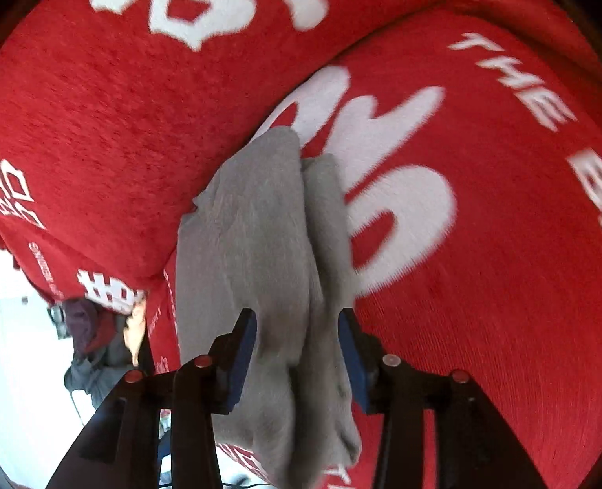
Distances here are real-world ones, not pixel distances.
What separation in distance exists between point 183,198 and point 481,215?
0.986ft

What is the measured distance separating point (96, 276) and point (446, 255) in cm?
75.9

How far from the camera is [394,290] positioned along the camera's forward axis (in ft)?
0.438

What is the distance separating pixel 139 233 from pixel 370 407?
14.66 inches

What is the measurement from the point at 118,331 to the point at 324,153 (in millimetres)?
1065

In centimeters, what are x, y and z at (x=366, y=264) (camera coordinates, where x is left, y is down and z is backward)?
(-4.1, 1.3, -14.8)

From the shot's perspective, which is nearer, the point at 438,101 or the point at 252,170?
the point at 438,101

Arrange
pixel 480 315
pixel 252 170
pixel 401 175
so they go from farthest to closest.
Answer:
pixel 252 170 → pixel 401 175 → pixel 480 315

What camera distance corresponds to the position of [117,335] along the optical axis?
0.741 metres

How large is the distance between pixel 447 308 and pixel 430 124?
11.0 centimetres

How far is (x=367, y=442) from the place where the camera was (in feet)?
0.430

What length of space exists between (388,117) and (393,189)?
53 mm

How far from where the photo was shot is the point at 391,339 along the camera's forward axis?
5.18 inches

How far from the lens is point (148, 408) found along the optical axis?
0.175 ft

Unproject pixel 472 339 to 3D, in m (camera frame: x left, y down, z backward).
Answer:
(-0.093, 0.050, -0.098)

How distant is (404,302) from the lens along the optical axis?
12.9cm

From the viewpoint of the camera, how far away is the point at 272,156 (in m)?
0.171

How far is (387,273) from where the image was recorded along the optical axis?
0.138 metres

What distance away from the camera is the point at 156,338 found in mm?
659

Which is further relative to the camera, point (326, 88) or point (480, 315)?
point (326, 88)

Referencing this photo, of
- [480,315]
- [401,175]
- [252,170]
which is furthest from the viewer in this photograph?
[252,170]

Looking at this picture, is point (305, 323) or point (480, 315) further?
point (305, 323)

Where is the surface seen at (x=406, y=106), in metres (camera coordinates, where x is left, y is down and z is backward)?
(-0.070, -0.093, -0.131)
